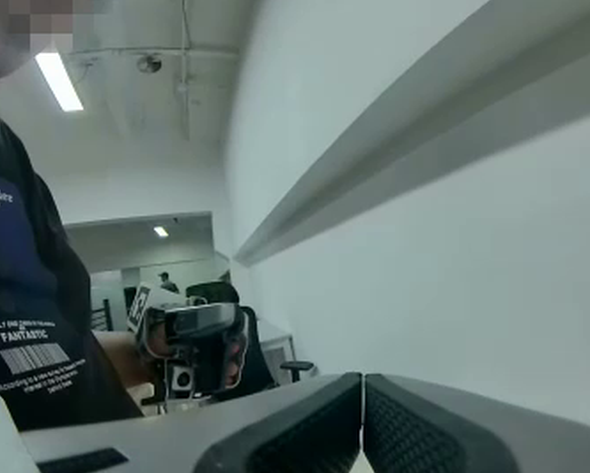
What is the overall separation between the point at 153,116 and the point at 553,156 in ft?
12.136

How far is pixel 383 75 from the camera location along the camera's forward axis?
0.446m

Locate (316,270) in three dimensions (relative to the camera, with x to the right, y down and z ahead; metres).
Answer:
(0.097, 0.158, 1.252)

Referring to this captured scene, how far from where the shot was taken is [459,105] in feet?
1.509

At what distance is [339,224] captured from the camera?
0.999 metres

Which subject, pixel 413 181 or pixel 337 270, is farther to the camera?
pixel 337 270

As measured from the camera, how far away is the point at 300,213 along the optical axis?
135.0 centimetres

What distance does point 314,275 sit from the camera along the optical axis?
4.165ft

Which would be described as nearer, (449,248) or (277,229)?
(449,248)

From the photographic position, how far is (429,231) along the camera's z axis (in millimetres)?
576

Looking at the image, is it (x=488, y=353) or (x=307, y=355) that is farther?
(x=307, y=355)

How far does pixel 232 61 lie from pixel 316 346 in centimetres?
241.9

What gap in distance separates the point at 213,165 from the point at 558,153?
3566mm

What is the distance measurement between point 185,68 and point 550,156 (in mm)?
2629

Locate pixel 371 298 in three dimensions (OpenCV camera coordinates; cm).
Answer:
(24.6, 20.5, 83.5)

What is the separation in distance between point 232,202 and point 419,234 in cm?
219.1

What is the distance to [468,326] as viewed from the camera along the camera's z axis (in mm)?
475

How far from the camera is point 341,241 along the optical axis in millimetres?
995

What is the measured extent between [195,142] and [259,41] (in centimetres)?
227.4

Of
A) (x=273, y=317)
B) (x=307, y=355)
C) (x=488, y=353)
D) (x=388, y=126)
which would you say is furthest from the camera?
(x=273, y=317)

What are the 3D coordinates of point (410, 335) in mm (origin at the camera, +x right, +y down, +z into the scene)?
(310, 278, 660)

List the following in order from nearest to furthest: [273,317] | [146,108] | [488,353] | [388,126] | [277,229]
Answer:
[488,353] → [388,126] → [277,229] → [273,317] → [146,108]

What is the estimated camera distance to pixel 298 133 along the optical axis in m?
0.869
